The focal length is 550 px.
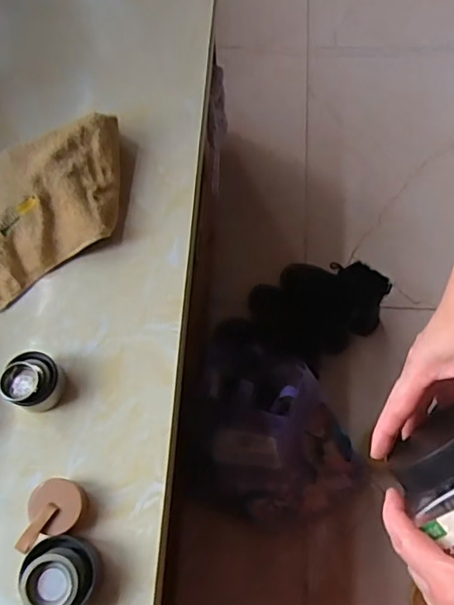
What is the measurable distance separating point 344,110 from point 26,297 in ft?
3.663

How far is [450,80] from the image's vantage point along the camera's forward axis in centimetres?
152.0

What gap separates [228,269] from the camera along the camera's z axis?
127.5cm

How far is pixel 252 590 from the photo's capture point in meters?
0.945

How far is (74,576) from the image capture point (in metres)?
0.512

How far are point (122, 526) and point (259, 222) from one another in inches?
35.91

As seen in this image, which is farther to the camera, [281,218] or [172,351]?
[281,218]

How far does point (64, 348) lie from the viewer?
65.5 cm

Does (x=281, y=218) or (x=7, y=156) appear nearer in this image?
(x=7, y=156)

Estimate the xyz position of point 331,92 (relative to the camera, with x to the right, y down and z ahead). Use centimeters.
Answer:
(28.1, -56.5, 153.3)

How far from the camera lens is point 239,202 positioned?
136.8 cm

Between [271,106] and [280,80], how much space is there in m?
0.093

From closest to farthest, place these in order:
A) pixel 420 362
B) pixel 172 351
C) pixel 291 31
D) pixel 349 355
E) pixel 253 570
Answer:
1. pixel 420 362
2. pixel 172 351
3. pixel 253 570
4. pixel 349 355
5. pixel 291 31

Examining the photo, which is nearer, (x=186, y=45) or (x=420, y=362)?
(x=420, y=362)

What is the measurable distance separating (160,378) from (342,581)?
0.591 meters

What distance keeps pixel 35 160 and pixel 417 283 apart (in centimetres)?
87.3

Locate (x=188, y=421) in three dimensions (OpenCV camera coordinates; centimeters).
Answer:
(-6.0, 18.3, 83.2)

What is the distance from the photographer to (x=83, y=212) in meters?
0.680

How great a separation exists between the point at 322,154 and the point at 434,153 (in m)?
0.279

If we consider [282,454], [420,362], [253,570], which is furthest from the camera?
[253,570]

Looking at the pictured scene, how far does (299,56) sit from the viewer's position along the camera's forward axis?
1.580 m

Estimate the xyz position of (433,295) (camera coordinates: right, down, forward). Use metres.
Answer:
(0.456, -0.014, 1.219)

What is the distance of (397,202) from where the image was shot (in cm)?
136.4
